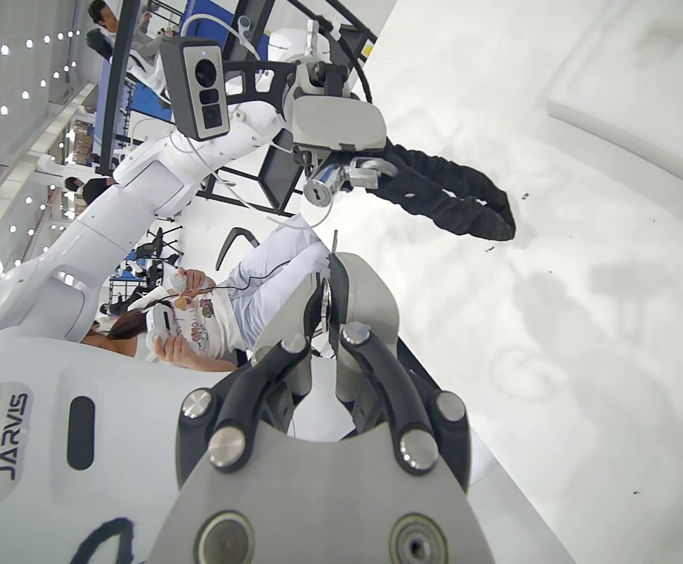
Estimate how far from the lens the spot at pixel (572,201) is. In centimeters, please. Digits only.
29.8
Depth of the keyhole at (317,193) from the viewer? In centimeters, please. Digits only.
15.3
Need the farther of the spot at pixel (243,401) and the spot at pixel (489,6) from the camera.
spot at pixel (489,6)
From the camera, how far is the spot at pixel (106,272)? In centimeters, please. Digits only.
38.3
